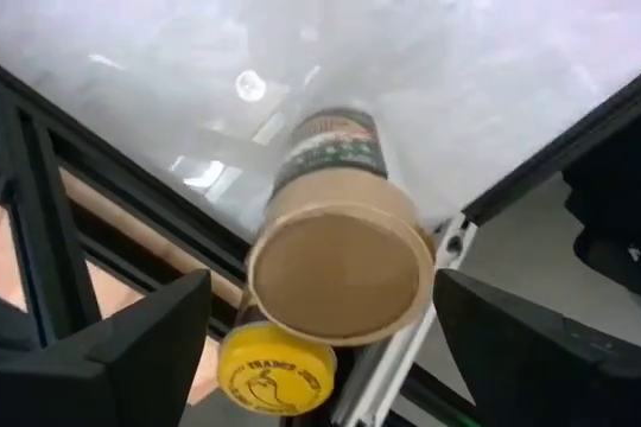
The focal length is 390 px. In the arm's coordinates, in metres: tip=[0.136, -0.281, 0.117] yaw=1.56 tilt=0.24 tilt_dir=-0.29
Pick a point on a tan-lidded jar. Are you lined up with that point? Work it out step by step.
Tan-lidded jar: at (342, 260)
Spot straight below the gripper: (324, 252)
Error right in the picture: about 0.006 m
Error up in the picture: about -0.003 m
Picture right, in the arm's axes = (cos(yaw), sin(yaw)) = (cos(1.56), sin(1.56)) = (0.011, 1.000)
Picture up, in the arm's axes = (-sin(yaw), cos(yaw)) = (-1.000, 0.011)
Move = error right * picture right + error up * picture up = 0.006 * (0.011, 1.000) + (-0.003) * (-1.000, 0.011) = (0.003, 0.006) m
Target = tip + move = (0.136, -0.281) + (0.003, 0.006) = (0.139, -0.275) m
Length of the move = sqrt(0.003^2 + 0.006^2) = 0.007 m
Lined up (within 0.02 m)? 0.007 < 0.02, so yes
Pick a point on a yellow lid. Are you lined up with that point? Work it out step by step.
Yellow lid: at (277, 368)
Spot straight below the gripper: (324, 252)
Error right in the picture: about -0.015 m
Error up in the picture: about -0.053 m
Picture right, in the arm's axes = (cos(yaw), sin(yaw)) = (cos(1.56), sin(1.56)) = (0.011, 1.000)
Picture up, in the arm's axes = (-sin(yaw), cos(yaw)) = (-1.000, 0.011)
Move = error right * picture right + error up * picture up = -0.015 * (0.011, 1.000) + (-0.053) * (-1.000, 0.011) = (0.053, -0.016) m
Target = tip + move = (0.136, -0.281) + (0.053, -0.016) = (0.189, -0.297) m
Length of the move = sqrt(0.053^2 + (-0.016)^2) = 0.055 m
Lined up (within 0.02 m)? 0.055 >= 0.02, so no
